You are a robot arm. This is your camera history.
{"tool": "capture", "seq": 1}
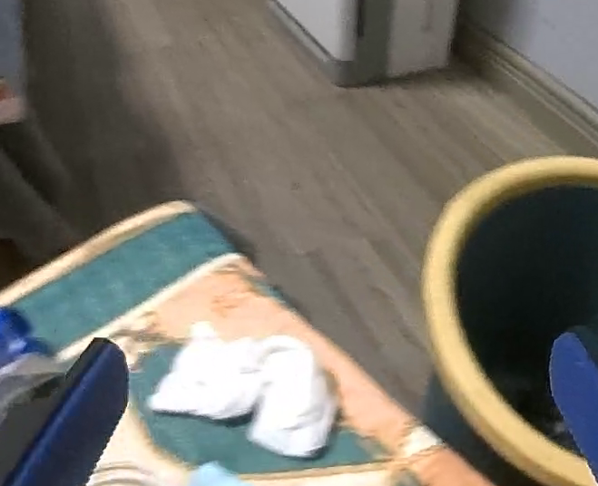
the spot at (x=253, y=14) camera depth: 112 centimetres
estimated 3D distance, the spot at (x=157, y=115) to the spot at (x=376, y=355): 53 centimetres
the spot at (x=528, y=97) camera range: 87 centimetres
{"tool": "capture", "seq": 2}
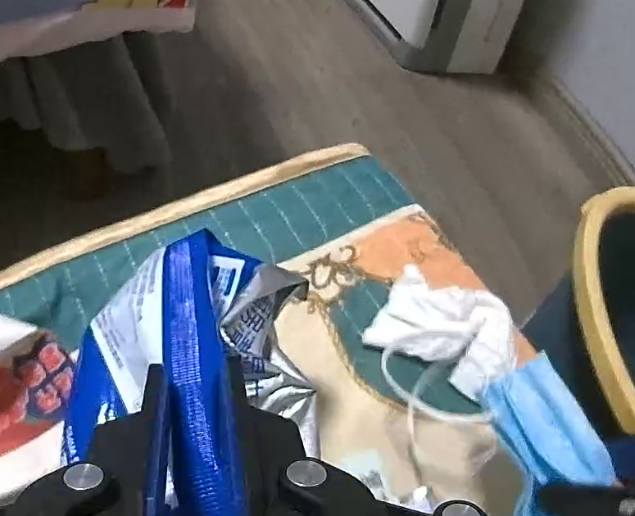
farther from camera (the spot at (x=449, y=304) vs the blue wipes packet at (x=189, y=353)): the spot at (x=449, y=304)
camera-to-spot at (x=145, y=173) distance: 61 centimetres
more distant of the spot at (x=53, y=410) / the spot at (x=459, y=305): the spot at (x=459, y=305)
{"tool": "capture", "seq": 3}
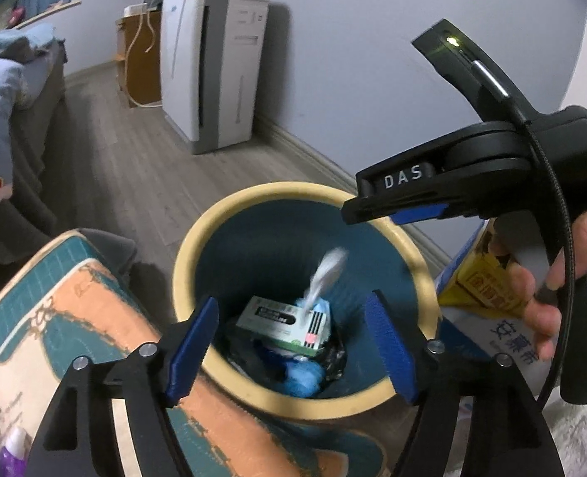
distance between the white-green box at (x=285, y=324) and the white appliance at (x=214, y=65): 68 centimetres
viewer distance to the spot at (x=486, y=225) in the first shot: 36 centimetres
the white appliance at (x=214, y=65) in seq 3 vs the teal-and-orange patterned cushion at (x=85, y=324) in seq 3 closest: the teal-and-orange patterned cushion
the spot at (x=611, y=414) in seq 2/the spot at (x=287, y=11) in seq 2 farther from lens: the spot at (x=287, y=11) in seq 2
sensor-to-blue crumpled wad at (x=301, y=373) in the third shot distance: 31 centimetres
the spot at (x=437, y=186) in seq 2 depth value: 71 centimetres
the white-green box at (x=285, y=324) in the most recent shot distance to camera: 37 centimetres
